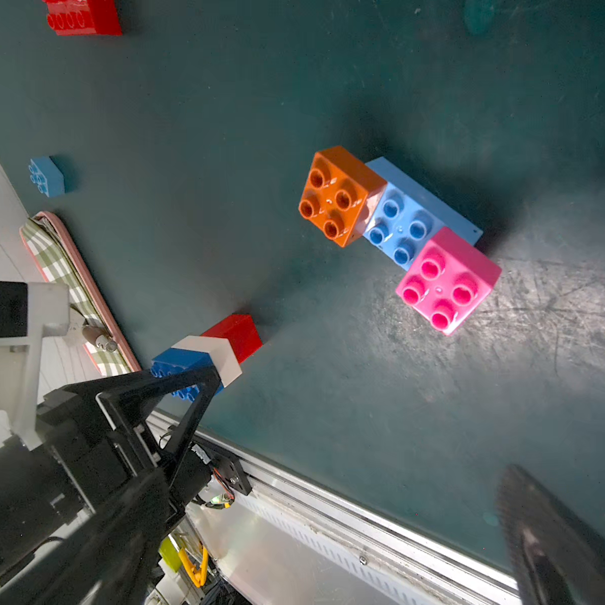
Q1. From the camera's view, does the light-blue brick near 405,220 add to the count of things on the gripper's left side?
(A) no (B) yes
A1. (A)

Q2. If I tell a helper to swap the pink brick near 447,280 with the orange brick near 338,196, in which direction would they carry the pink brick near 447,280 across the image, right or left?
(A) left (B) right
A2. (A)

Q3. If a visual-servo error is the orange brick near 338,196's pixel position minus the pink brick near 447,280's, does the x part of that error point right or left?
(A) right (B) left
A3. (B)

